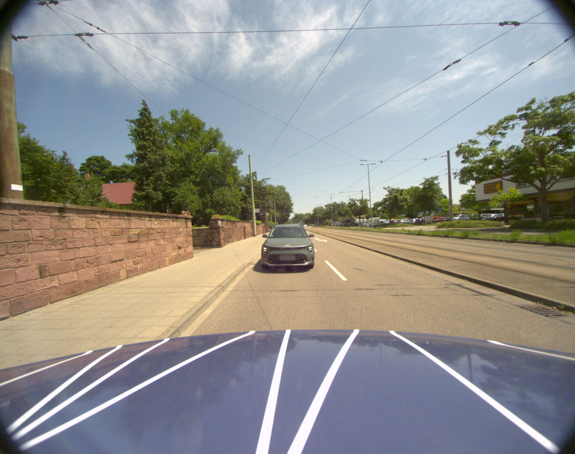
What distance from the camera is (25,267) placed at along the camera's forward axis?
3527 millimetres

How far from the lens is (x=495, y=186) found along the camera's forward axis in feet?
91.1

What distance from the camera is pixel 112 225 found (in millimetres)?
5281

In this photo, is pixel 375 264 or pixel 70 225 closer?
pixel 70 225

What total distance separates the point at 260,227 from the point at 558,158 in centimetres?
3040

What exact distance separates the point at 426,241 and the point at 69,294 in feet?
56.0

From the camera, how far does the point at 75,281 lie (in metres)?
4.33

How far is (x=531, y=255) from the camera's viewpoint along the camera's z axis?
25.5ft

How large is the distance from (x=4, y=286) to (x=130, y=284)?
8.07ft

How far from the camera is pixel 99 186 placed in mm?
22185

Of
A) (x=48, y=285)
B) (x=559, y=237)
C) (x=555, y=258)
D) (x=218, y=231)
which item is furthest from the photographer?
(x=218, y=231)

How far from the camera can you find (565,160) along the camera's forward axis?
577 inches

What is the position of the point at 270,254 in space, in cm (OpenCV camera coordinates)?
(-56, 79, 628)

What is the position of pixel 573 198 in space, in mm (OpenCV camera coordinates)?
(30675, -3286, 21741)

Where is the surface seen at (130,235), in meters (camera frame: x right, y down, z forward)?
(-4.58, 0.19, 5.83)

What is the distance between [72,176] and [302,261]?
121 ft

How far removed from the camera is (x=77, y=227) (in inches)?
174

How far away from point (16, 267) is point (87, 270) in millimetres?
1197

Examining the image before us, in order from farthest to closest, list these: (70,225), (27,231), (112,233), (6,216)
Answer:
(112,233) > (70,225) > (27,231) > (6,216)

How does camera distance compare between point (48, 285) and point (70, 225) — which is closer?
point (48, 285)

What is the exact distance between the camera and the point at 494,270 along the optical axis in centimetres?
608

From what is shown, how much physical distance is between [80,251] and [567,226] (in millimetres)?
28214

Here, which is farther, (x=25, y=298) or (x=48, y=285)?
(x=48, y=285)
